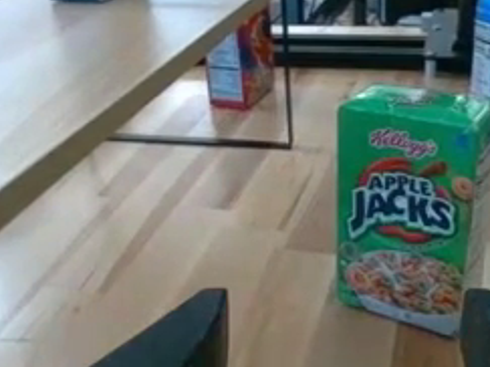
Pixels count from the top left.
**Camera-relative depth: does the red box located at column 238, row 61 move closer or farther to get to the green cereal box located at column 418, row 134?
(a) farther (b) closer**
(b)

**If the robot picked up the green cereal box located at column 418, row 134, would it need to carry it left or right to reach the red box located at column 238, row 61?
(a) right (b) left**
(b)

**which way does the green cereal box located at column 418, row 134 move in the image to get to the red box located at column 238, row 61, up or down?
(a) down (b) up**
(b)

